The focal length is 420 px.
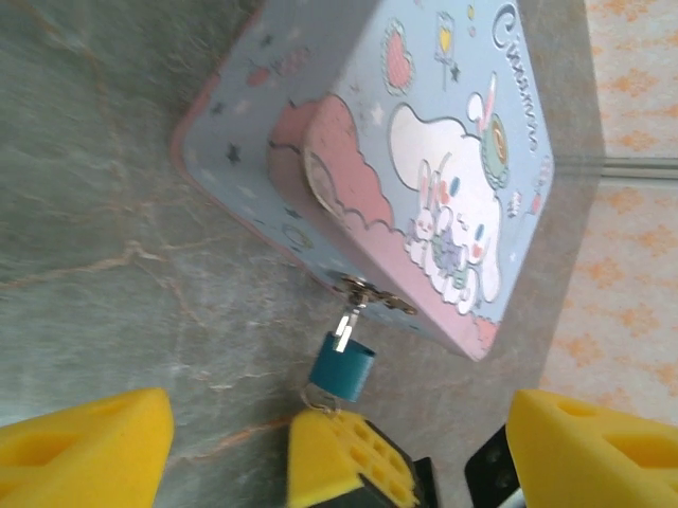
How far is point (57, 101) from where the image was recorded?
0.404ft

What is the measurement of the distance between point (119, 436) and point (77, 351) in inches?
3.24

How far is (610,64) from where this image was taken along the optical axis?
1.888 feet

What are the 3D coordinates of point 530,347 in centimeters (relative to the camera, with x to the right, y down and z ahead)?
(26.7, 12.6, 56.4)

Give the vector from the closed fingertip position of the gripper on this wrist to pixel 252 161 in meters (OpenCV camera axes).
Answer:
(-0.024, -0.061, 0.022)

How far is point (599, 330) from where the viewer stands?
69.5 cm

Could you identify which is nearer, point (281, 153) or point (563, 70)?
point (281, 153)

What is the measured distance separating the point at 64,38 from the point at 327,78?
0.267ft

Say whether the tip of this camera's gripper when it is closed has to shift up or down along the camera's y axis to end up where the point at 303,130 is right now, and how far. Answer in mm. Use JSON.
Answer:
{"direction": "up", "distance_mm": 65}

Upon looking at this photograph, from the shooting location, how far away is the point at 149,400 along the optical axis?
0.085m

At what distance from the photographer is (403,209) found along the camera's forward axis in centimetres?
13.6

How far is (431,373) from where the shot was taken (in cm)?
34.8

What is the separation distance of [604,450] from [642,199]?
0.851m

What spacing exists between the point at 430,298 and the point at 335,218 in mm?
66

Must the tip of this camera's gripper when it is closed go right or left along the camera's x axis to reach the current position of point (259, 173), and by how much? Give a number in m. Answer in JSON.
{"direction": "left", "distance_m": 0.022}

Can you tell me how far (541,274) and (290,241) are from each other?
0.473 m

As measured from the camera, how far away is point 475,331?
20.1 centimetres

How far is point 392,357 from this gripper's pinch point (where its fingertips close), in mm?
209

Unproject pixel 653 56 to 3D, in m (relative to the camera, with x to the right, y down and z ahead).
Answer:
(0.420, -0.261, 0.543)

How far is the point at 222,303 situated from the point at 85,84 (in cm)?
9.5

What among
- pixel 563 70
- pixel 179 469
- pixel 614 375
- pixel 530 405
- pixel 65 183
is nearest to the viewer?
pixel 530 405

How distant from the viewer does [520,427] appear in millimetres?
89

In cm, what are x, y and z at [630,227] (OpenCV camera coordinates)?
(52.5, -5.0, 72.9)

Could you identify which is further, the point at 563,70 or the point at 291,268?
the point at 563,70

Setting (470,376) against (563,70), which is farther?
(563,70)

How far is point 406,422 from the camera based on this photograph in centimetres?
32.9

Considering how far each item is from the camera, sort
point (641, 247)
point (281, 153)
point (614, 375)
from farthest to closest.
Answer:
point (641, 247), point (614, 375), point (281, 153)
